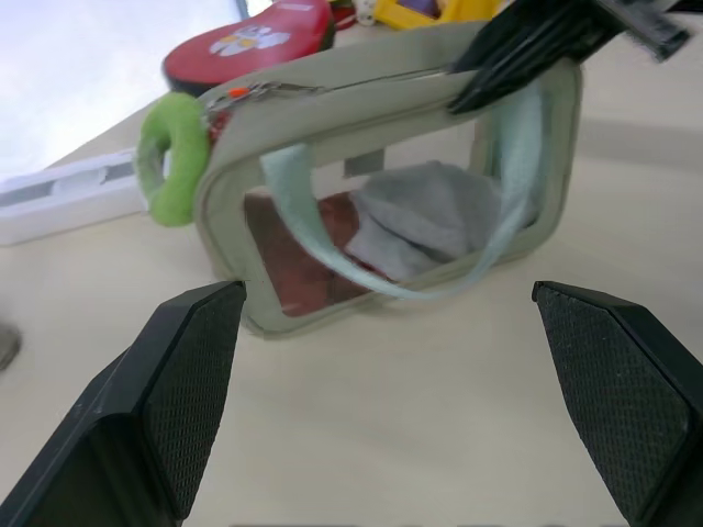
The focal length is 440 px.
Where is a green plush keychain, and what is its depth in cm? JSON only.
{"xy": [171, 126], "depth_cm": 23.4}
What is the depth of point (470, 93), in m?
0.220
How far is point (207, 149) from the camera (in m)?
0.231
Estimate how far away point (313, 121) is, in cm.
21.2
